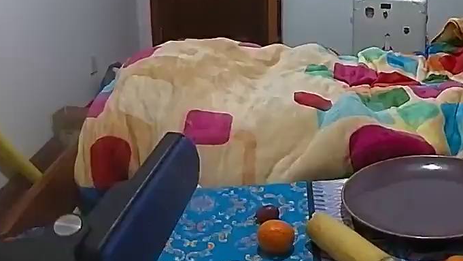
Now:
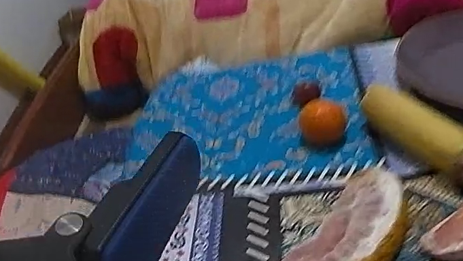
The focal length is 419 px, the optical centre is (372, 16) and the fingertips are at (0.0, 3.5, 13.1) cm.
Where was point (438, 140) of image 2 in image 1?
[361, 256]
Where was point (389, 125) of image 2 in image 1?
[326, 243]
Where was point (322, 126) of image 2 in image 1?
[274, 239]
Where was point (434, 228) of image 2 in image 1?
out of view
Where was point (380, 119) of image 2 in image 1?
[320, 238]
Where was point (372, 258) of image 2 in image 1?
out of view
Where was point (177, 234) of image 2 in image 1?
out of view
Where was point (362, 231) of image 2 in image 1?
out of view
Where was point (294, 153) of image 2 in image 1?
[251, 258]
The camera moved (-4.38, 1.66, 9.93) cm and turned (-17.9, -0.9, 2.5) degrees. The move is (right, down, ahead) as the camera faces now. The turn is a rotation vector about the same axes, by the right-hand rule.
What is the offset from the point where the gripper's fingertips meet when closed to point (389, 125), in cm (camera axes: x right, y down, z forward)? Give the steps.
Match in image 1: (326, 243)
Lens distortion: too large to triangulate
Estimated depth ≈ 30.0 cm
Right of the camera = (x − centre x) × depth / focal length = (389 − 372) × 30.0 / 419 = 1.2 cm
Down from the camera = (y − centre y) × depth / focal length = (125 − 16) × 30.0 / 419 = 7.8 cm
Offset = (right, down, depth) − fingertips = (1.2, 7.8, 30.0) − (0.0, 3.5, 13.1) = (1.2, 4.3, 16.9) cm
Is that point where the fingertips would close? no
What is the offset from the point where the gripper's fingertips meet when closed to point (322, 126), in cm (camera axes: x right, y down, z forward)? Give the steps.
Match in image 1: (274, 239)
Lens distortion: too large to triangulate
Estimated depth ≈ 30.3 cm
Right of the camera ≈ -3.7 cm
Down from the camera ≈ 8.1 cm
Offset = (right, down, depth) − fingertips = (-3.7, 8.1, 30.3) − (0.0, 3.5, 13.1) = (-3.7, 4.6, 17.2) cm
Is that point where the fingertips would close? no
